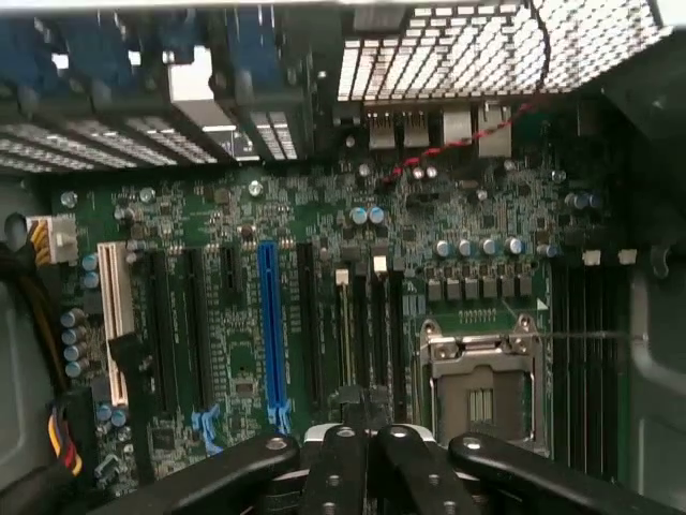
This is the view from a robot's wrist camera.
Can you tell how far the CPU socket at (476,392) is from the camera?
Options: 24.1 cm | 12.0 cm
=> 24.1 cm
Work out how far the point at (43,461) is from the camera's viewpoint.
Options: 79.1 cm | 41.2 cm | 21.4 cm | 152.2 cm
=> 21.4 cm
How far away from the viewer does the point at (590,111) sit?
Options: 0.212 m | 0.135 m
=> 0.212 m
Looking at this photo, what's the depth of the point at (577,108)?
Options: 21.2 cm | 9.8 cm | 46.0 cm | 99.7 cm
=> 21.2 cm
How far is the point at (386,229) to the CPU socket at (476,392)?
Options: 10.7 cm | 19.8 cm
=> 10.7 cm
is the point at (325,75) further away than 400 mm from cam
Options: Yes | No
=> No
